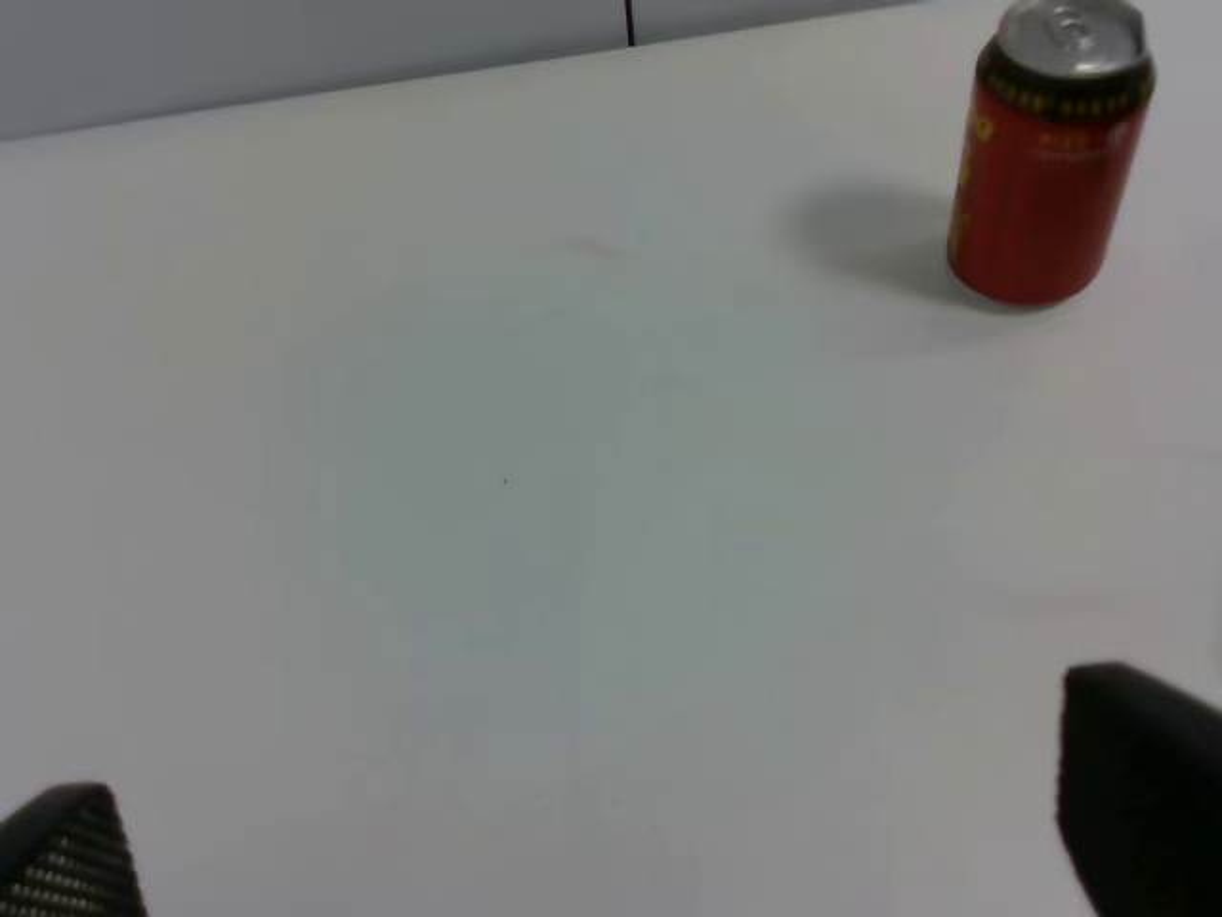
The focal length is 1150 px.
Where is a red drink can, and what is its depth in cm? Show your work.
Position in the image: (1049, 153)
Edges: (965, 135), (1131, 163)
Apparent span = sqrt((1131 - 965)**2 + (163 - 135)**2) = 168 px
Actual span ~ 5.8 cm
Depth = focal length * actual span / apparent span = 1150 * 5.8 / 168 = 39.7 cm
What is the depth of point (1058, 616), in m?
0.385
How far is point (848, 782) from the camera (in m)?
0.359
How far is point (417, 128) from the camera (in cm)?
57.2
